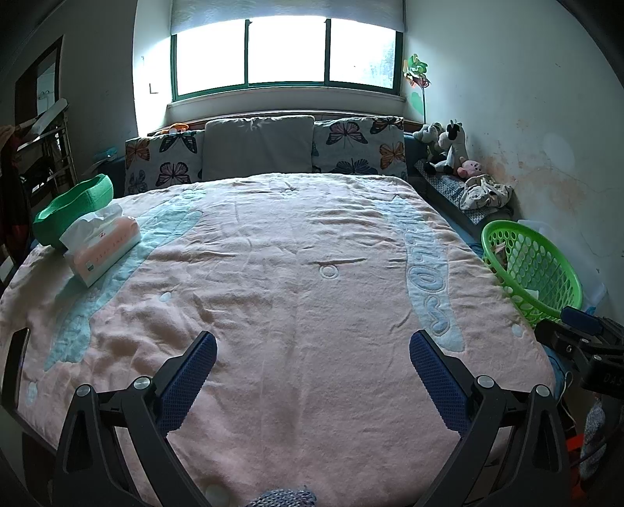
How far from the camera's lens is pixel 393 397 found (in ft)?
0.62

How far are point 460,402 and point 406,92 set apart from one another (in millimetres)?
2311

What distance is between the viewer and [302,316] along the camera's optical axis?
26.4cm

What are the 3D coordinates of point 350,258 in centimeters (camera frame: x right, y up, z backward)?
(5.7, 1.0, -34.5)

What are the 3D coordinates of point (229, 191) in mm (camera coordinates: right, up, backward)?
(-197, 180, -538)

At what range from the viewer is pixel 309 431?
0.17m

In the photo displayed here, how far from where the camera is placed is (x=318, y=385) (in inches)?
7.90

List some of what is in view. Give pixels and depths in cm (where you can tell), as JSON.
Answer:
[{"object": "tissue pack", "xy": [103, 244]}, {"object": "green basket", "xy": [530, 269]}, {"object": "green bowl-shaped bin", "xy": [74, 209]}, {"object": "pink blanket", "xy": [293, 273], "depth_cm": 31.9}]

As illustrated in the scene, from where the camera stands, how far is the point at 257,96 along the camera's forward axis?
1.54 m

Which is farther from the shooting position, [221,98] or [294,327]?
[221,98]

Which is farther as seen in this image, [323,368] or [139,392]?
[323,368]

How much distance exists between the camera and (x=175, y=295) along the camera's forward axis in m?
0.28

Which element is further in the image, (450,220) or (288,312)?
(450,220)

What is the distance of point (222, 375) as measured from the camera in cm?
20.3

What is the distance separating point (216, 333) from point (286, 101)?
1941mm

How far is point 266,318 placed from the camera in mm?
260

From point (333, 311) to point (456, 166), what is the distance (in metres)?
1.29

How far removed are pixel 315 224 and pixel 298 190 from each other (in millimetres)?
163
